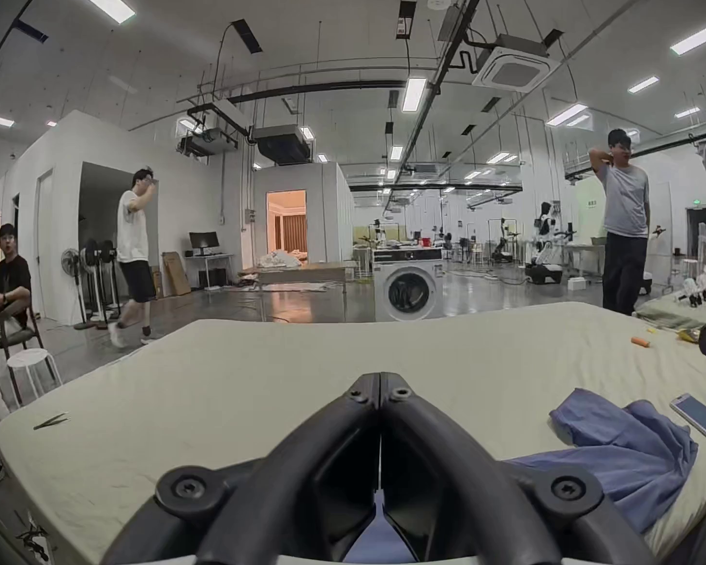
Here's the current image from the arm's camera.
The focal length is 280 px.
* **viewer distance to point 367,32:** 4.077 m
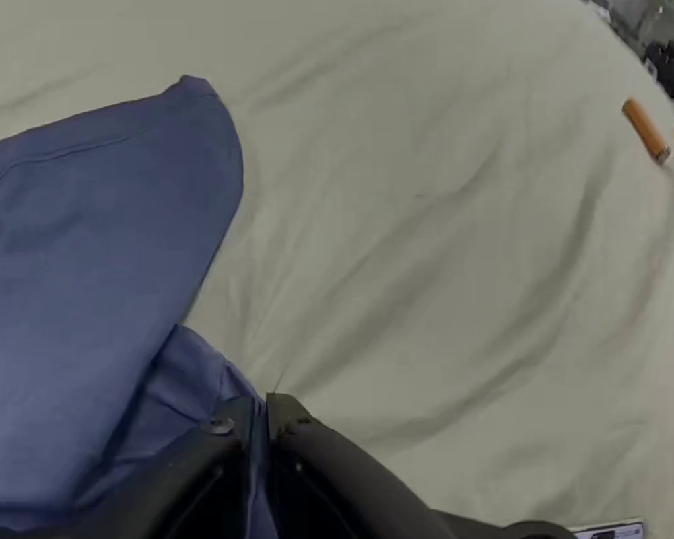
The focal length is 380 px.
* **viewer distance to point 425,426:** 0.129 m
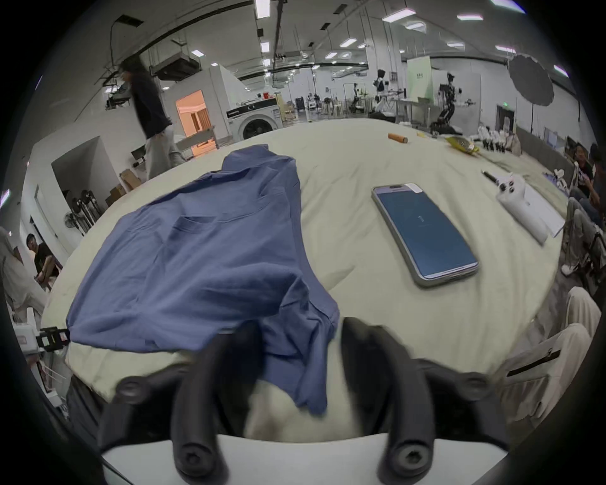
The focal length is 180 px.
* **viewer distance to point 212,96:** 4.434 m
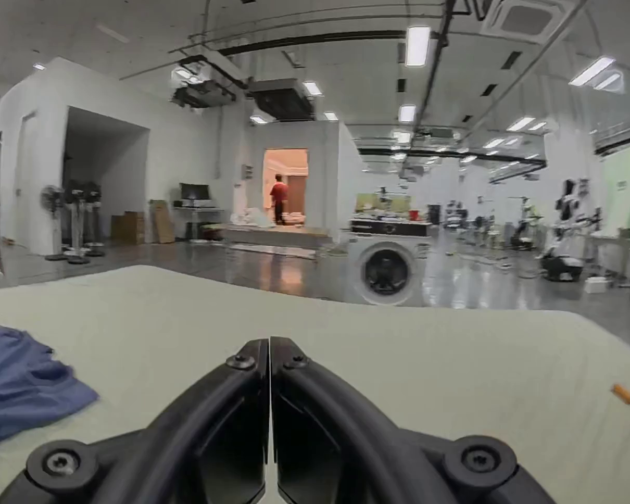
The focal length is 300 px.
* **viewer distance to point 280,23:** 5.483 m
